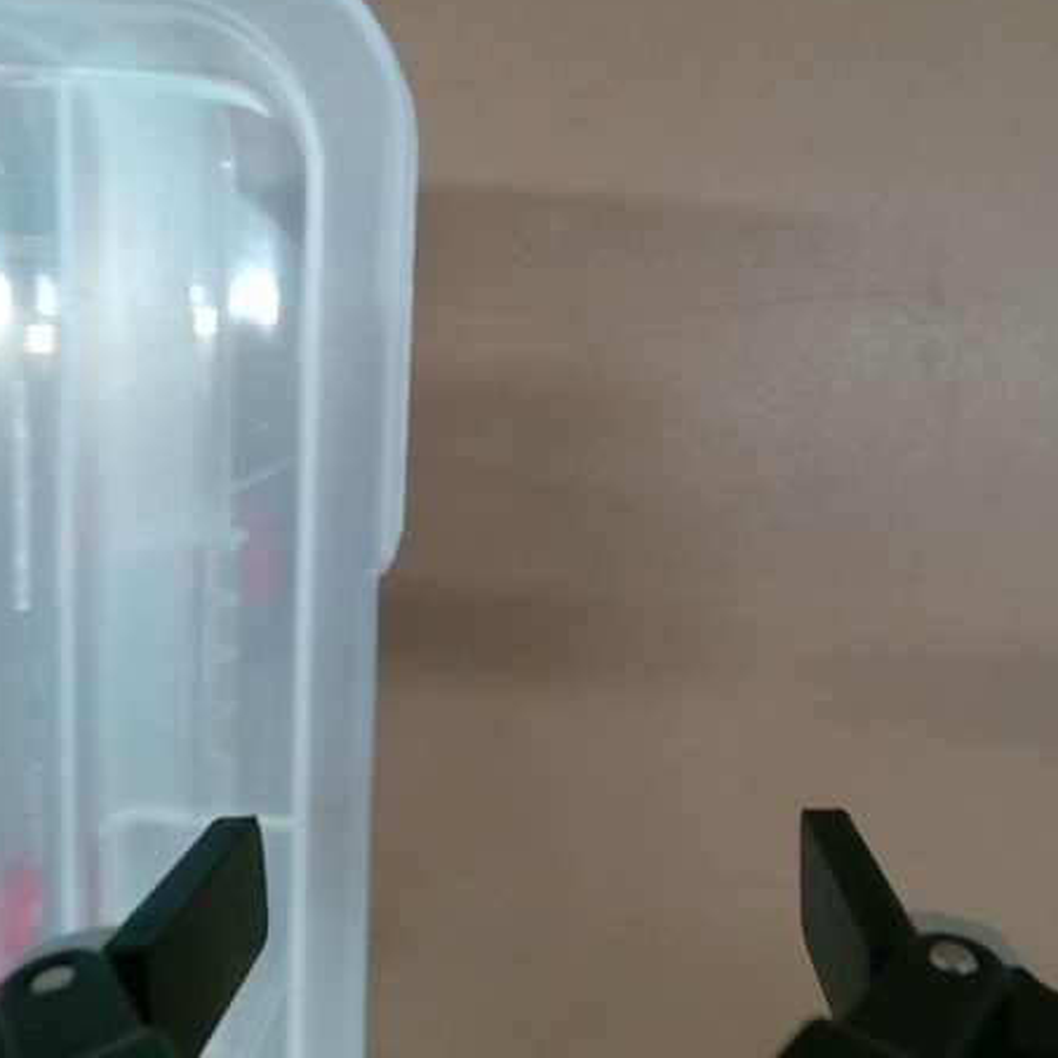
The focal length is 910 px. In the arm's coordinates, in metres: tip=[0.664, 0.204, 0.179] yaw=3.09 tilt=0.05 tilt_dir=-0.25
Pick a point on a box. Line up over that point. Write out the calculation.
Box: pixel (125, 151)
Going straight down, the gripper lands at: (584, 608)
Error right in the image ≈ -0.134 m
Error up in the image ≈ 0.154 m
Image right, in the arm's axes = (cos(yaw), sin(yaw)) = (cos(3.09), sin(3.09)) = (-0.999, 0.052)
Image up, in the arm's axes = (-sin(yaw), cos(yaw)) = (-0.052, -0.999)
Move = error right × image right + error up × image up = -0.134 × (-0.999, 0.052) + 0.154 × (-0.052, -0.999) = (0.126, -0.161) m
Target = tip + move = (0.664, 0.204) + (0.126, -0.161) = (0.790, 0.043) m
Length of the move = √(0.126² + (-0.161)²) = 0.204 m
Lined up before the move (within 0.02 m)? 0.204 ≥ 0.02, so no
